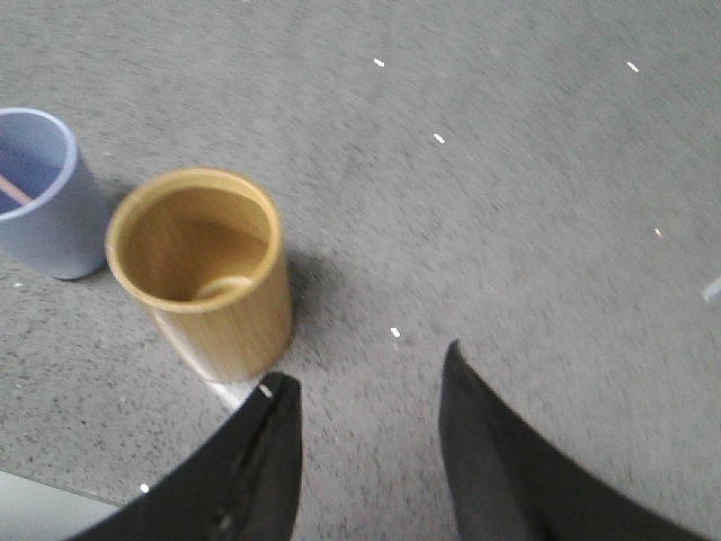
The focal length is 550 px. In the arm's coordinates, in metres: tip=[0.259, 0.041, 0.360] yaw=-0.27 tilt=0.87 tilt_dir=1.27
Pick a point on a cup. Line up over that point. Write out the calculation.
Cup: at (194, 245)
Spot straight below the gripper: (356, 517)
Gap right in the picture ≈ -0.098 m
Gap up in the picture ≈ 0.145 m
Picture right, in the arm's axes = (cos(yaw), sin(yaw)) = (cos(-0.27), sin(-0.27)) = (0.964, -0.267)
Picture up, in the arm's axes = (-sin(yaw), cos(yaw)) = (0.267, 0.964)
Move = gap right × picture right + gap up × picture up = -0.098 × (0.964, -0.267) + 0.145 × (0.267, 0.964) = (-0.056, 0.166) m
Goal = tip + move = (0.259, 0.041) + (-0.056, 0.166) = (0.203, 0.207) m
Length of the move = √((-0.056)² + 0.166²) = 0.175 m
Lined up before moving (within 0.02 m)? 0.175 ≥ 0.02, so no
